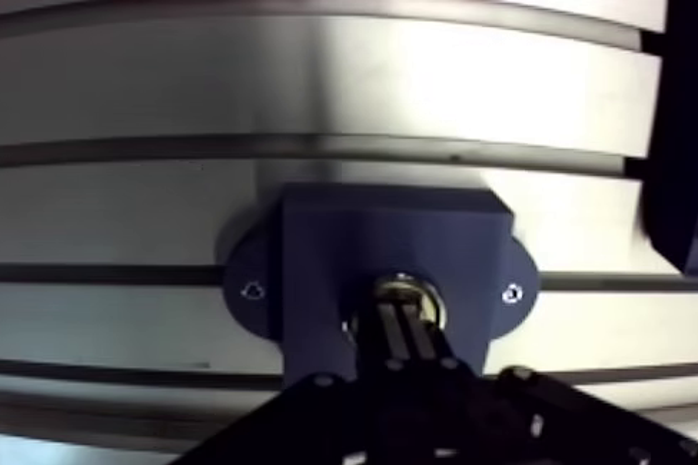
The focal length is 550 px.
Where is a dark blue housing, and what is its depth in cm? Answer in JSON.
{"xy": [389, 236], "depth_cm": 17.2}
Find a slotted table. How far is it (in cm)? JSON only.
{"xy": [53, 201], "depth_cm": 19.3}
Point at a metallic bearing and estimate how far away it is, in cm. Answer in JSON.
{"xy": [431, 304], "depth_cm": 17.5}
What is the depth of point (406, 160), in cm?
18.6
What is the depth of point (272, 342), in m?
0.218
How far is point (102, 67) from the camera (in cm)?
17.0
